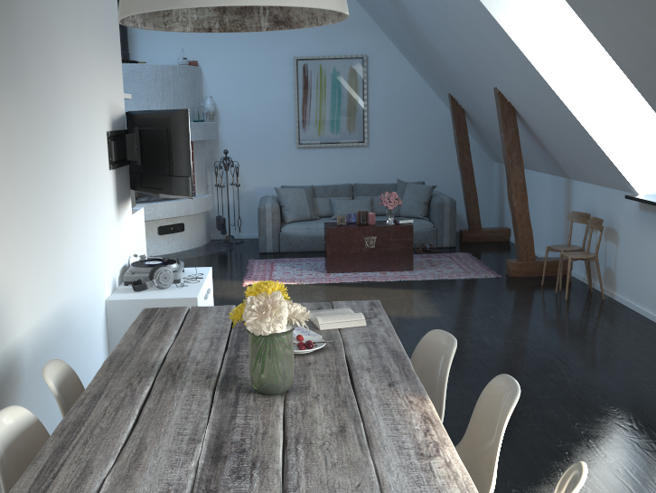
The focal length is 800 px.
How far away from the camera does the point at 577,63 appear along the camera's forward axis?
6387 mm

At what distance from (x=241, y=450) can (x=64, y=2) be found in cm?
328

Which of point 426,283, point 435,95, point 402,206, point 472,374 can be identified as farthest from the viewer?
point 435,95

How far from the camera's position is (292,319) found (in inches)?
99.4

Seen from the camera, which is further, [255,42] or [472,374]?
[255,42]

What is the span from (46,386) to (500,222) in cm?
794

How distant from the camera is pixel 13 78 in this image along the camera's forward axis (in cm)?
357

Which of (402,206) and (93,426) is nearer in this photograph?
(93,426)

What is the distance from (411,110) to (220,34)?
2731mm

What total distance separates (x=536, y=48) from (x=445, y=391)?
4.11 meters

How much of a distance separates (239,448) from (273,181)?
8940 mm

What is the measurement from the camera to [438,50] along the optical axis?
8.76 metres

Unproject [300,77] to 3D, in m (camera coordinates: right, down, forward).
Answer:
(-0.37, -2.24, 10.73)

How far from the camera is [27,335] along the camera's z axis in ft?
11.9

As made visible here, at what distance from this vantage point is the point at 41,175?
3925 millimetres

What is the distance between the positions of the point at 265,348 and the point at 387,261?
6.06 meters

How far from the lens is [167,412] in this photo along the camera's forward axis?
7.94 feet

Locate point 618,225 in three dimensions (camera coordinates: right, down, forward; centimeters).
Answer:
(250, -18, 700)

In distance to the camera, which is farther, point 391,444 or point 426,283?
point 426,283

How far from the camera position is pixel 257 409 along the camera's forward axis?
2.44 meters

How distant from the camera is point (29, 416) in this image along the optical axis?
8.18ft

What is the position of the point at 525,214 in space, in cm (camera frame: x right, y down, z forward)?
(196, -31, 804)

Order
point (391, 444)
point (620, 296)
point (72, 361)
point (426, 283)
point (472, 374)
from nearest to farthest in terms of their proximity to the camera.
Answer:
point (391, 444) → point (72, 361) → point (472, 374) → point (620, 296) → point (426, 283)
